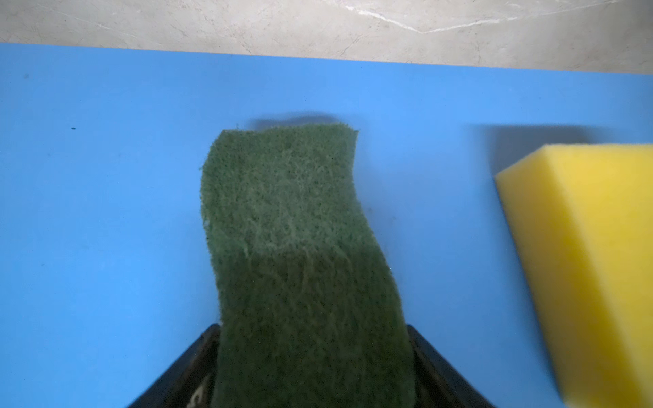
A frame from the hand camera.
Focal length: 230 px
Query: How far does the spot at pixel (504, 223) lie from the point of view of this shot? (Unit: inches)
Result: 4.7
Query: How far does the spot at pixel (367, 327) lie from the point of view of this shot? (Unit: inches)
Result: 3.1
Query: How far does the spot at pixel (216, 35) lie from the point of view of this shot? (Unit: inches)
Result: 12.1
Query: How far does the spot at pixel (64, 179) lie from the point of view of this shot? (Unit: inches)
Result: 4.7
Query: How far does the spot at pixel (124, 122) lie from the point of view of this shot? (Unit: inches)
Result: 5.2
Query: How far does the spot at pixel (280, 145) lie from the point of view of this shot? (Unit: inches)
Result: 4.0
